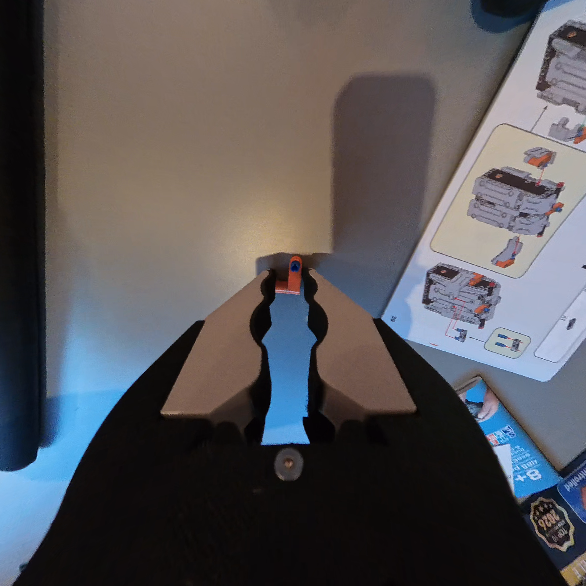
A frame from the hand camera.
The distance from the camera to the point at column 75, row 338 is seven inches.
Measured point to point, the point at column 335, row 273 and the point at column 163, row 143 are five inches apart.
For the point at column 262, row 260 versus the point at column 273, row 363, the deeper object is the point at column 273, row 363.
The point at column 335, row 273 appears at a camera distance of six inches.
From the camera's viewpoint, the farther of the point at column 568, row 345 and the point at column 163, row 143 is the point at column 568, row 345.
